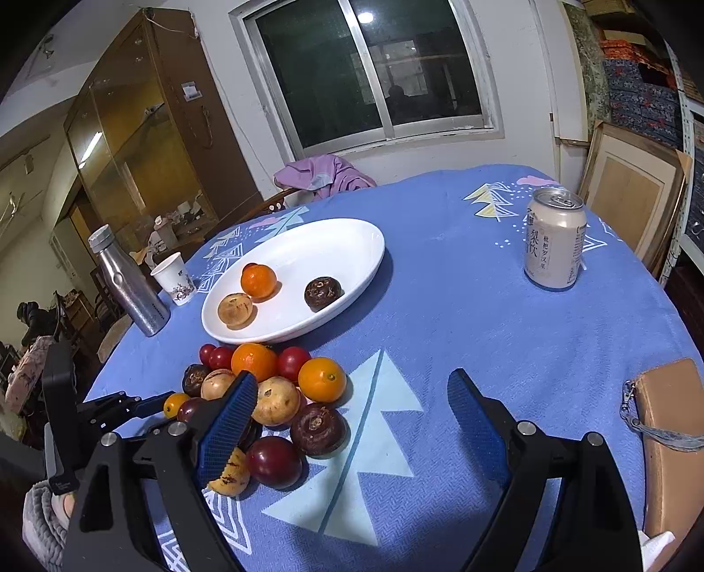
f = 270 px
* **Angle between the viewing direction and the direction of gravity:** 55 degrees
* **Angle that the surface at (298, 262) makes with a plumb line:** 88 degrees
